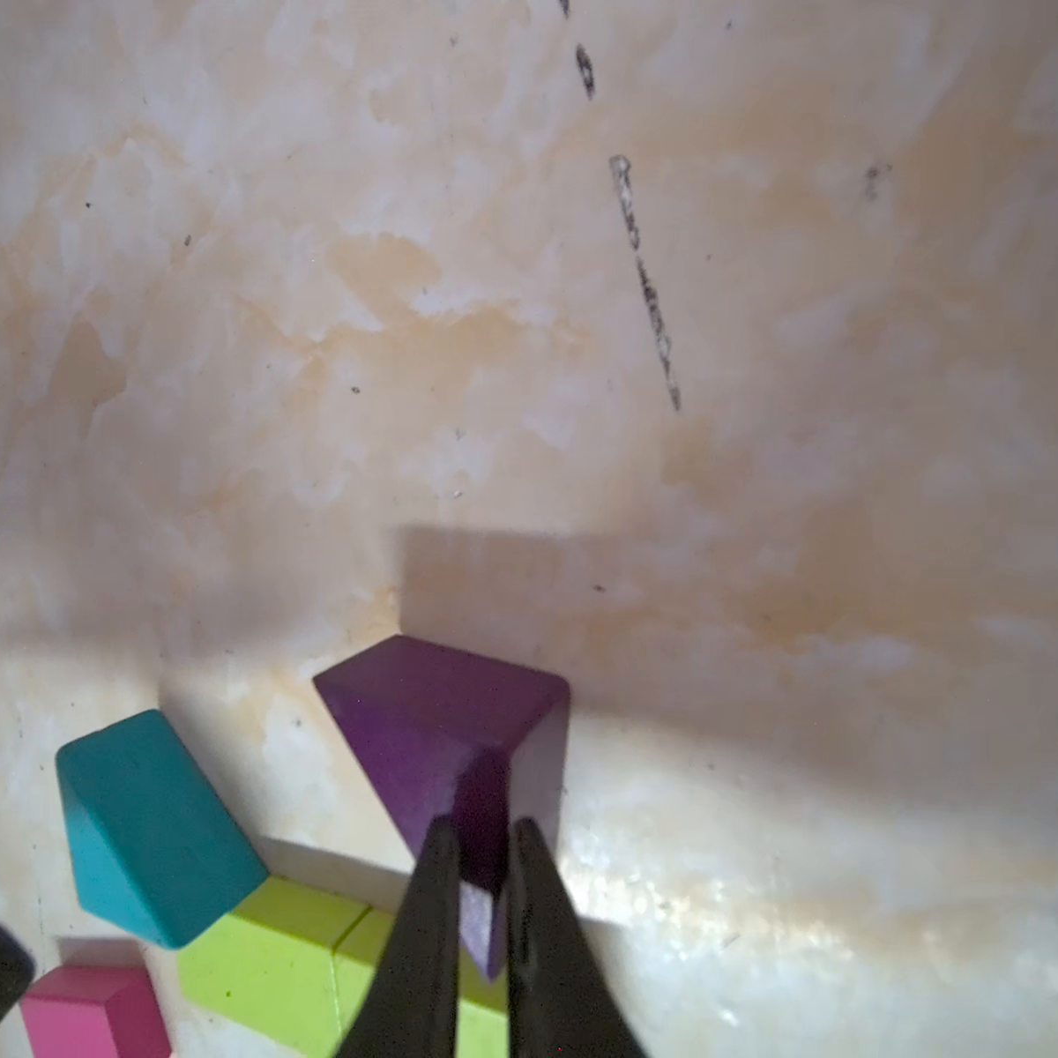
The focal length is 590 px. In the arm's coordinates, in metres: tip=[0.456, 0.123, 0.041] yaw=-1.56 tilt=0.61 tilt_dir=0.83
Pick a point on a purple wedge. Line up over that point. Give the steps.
Purple wedge: pixel (431, 724)
Spot straight below the gripper: (471, 859)
Gap right in the image ≈ -0.008 m
Gap up in the image ≈ 0.019 m
Image right, in the arm's axes = (cos(yaw), sin(yaw)) = (cos(-1.56), sin(-1.56)) = (0.011, -1.000)
Image up, in the arm's axes = (-sin(yaw), cos(yaw)) = (1.000, 0.011)
Move = gap right × image right + gap up × image up = -0.008 × (0.011, -1.000) + 0.019 × (1.000, 0.011) = (0.019, 0.008) m
Goal = tip + move = (0.456, 0.123) + (0.019, 0.008) = (0.475, 0.131) m
Distance to move = √(0.019² + 0.008²) = 0.021 m
Lined up to begin with (within 0.02 m)? 0.021 ≥ 0.02, so no
